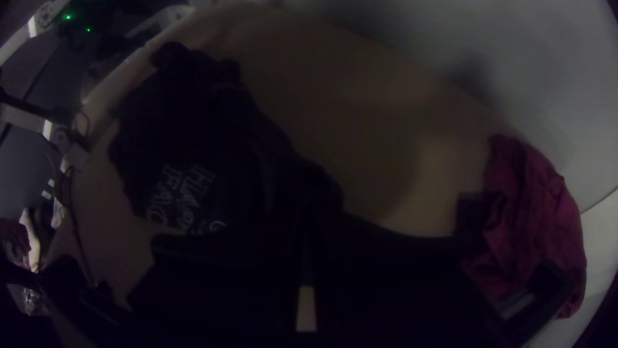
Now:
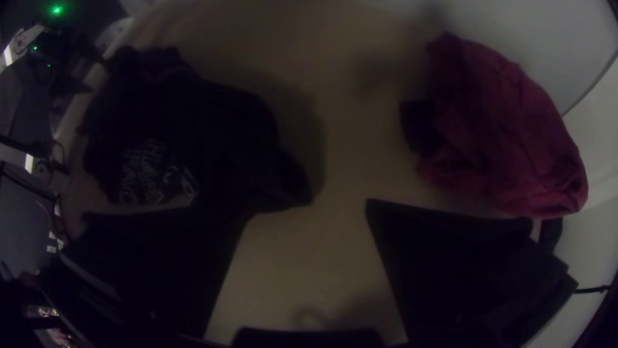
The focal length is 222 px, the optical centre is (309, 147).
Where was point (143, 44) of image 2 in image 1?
[202, 42]
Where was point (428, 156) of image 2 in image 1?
[469, 258]
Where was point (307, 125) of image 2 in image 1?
[370, 203]
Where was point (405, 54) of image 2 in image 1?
[470, 144]
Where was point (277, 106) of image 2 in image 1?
[344, 173]
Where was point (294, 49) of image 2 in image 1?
[369, 112]
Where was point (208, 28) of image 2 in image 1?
[279, 52]
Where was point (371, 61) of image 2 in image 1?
[440, 146]
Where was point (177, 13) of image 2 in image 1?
[245, 22]
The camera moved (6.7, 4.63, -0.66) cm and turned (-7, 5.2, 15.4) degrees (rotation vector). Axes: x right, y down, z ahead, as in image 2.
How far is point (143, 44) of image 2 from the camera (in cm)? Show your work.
In image 1: (202, 42)
Lens distortion: too large to triangulate
Depth by eye ≈ 43.4 cm
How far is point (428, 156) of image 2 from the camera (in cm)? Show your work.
In image 1: (469, 258)
Lens distortion: too large to triangulate
Depth by eye ≈ 22.9 cm
